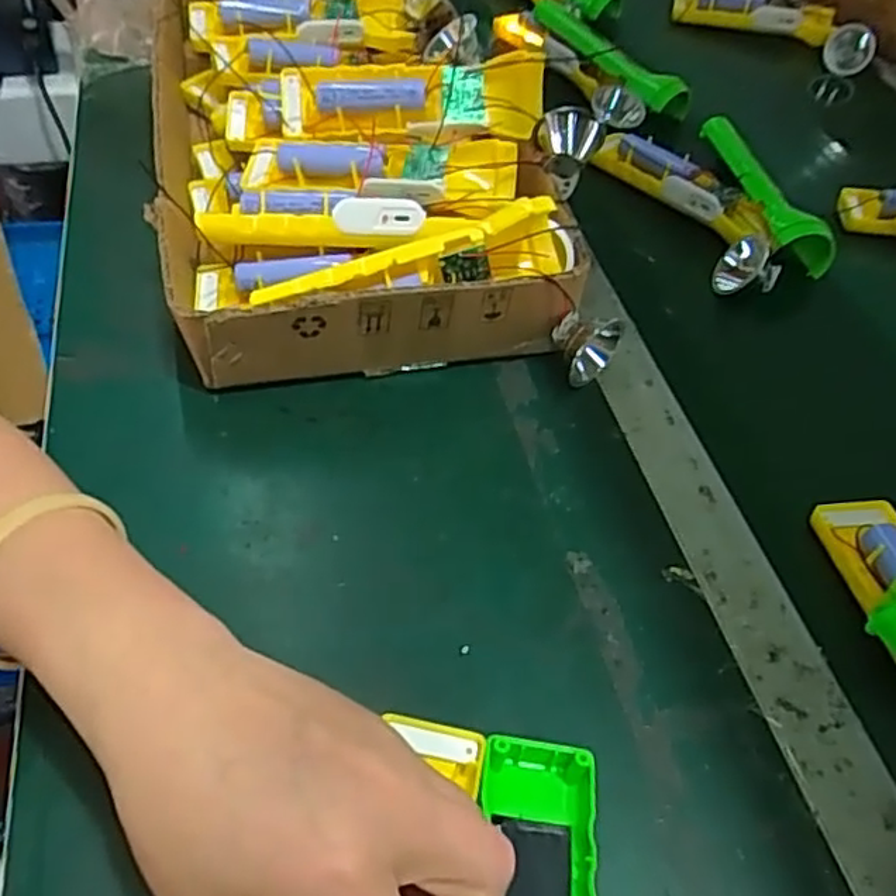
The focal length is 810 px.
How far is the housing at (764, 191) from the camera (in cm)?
59.0
